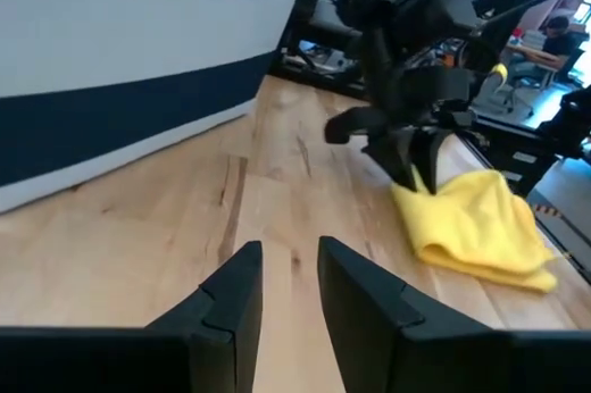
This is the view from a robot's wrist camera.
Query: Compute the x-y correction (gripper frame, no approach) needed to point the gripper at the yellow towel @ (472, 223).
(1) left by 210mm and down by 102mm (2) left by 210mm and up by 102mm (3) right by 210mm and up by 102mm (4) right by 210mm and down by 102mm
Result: (4) right by 210mm and down by 102mm
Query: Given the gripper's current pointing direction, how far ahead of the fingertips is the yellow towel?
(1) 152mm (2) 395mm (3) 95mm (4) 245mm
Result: (4) 245mm
